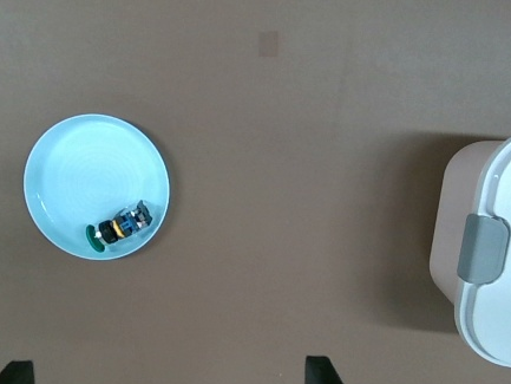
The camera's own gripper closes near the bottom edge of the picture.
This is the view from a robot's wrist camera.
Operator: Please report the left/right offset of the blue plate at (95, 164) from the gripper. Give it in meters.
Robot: 0.126 metres left
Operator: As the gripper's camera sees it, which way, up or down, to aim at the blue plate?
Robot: Up
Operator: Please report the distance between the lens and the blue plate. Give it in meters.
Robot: 0.580 metres
